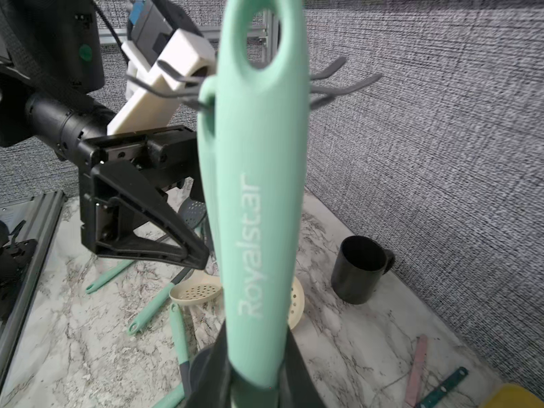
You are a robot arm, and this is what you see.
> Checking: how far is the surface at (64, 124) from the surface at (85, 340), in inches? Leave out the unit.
15.3
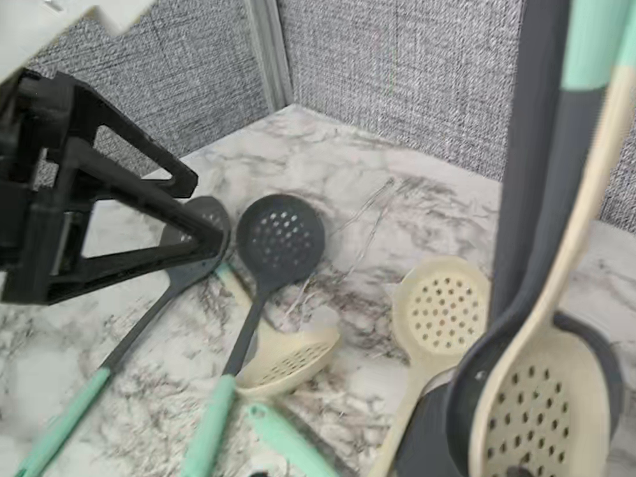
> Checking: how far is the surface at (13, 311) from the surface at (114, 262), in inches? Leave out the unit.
17.6
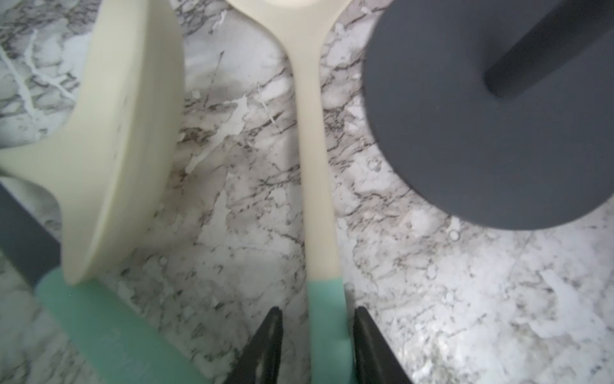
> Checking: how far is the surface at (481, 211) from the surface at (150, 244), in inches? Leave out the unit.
6.1
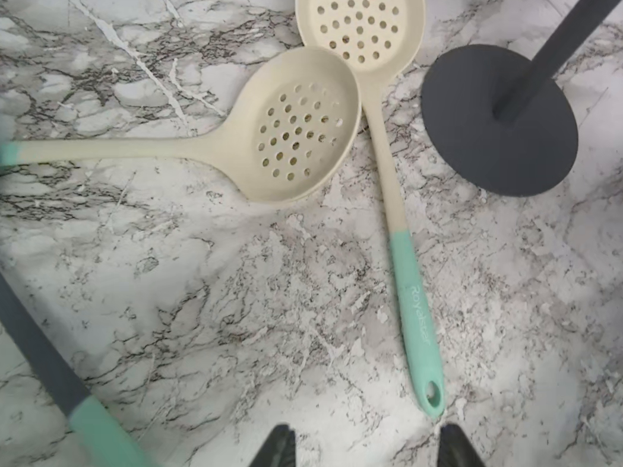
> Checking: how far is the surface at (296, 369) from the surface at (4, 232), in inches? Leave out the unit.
7.2
